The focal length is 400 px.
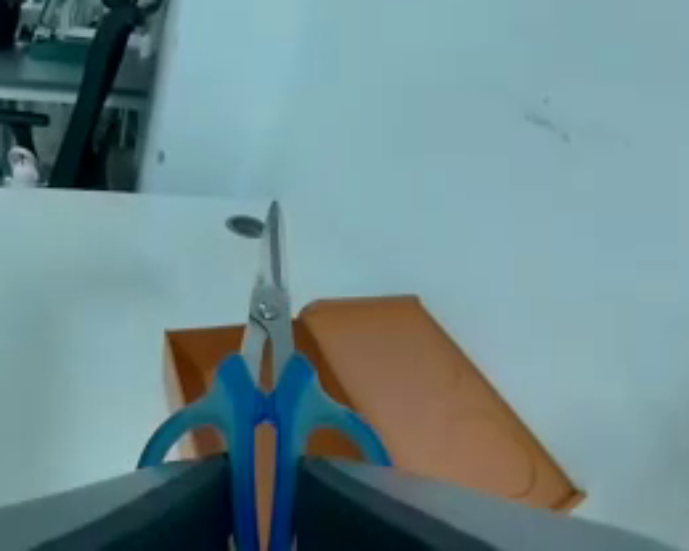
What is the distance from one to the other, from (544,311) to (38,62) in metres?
1.78

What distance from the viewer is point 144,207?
552mm

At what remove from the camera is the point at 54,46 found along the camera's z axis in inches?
47.85

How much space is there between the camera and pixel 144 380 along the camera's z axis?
1.048 feet

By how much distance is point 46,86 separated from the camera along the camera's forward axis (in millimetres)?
963

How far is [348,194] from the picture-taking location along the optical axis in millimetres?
552

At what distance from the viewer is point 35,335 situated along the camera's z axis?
302mm

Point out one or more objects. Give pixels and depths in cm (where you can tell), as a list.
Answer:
- orange box (427, 406): 32.8 cm
- scissors (261, 422)

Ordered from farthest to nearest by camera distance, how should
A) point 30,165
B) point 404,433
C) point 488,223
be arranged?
point 30,165
point 488,223
point 404,433

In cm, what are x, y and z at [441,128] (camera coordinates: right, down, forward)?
(10.7, -15.5, 41.9)

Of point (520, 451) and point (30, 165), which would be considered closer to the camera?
point (520, 451)

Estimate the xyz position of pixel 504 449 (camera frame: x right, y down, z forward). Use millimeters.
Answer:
(134, 140, 314)

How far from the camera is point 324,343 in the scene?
0.35m

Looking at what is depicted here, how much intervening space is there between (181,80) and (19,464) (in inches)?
28.15

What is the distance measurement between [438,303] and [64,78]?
1.36 metres

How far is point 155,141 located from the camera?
80.4 centimetres

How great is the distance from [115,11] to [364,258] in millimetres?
769

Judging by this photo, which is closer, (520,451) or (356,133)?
(520,451)
